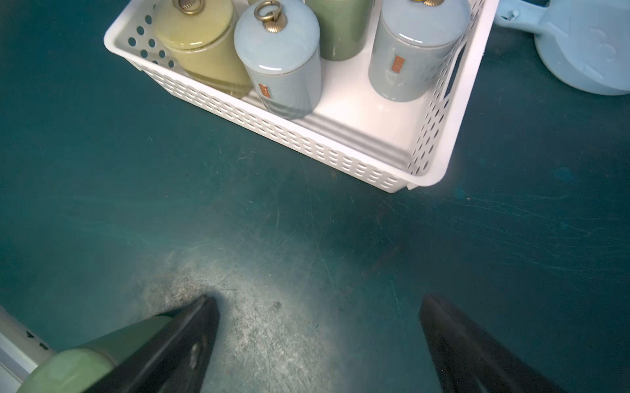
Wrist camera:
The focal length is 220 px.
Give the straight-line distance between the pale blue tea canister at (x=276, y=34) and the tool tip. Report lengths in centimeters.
21.1

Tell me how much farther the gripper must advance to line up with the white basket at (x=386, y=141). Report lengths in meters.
0.206

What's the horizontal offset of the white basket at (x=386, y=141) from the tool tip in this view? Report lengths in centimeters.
right 8.1

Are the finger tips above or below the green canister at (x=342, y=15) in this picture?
Below.

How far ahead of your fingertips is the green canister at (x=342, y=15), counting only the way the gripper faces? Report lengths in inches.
9.0

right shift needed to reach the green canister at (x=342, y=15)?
Yes.

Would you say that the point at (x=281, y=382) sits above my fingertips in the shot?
No.

